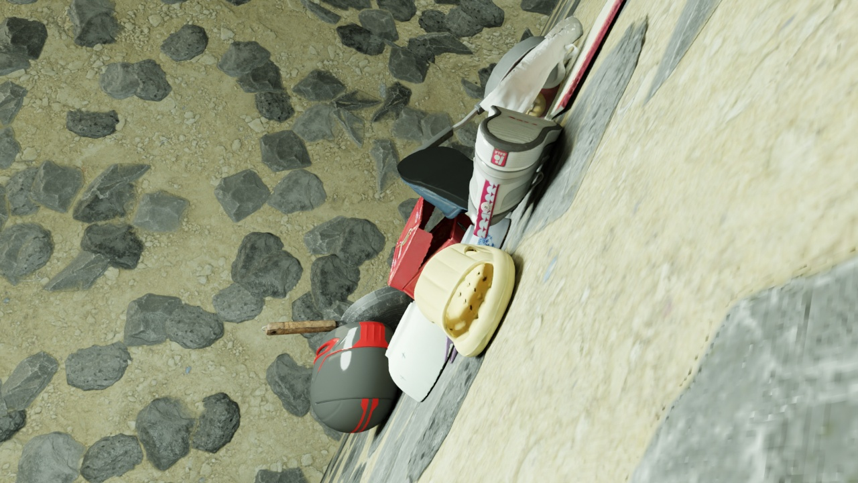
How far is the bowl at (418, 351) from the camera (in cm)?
85.4
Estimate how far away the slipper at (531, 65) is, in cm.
94.5
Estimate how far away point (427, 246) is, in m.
0.94
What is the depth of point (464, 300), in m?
0.65
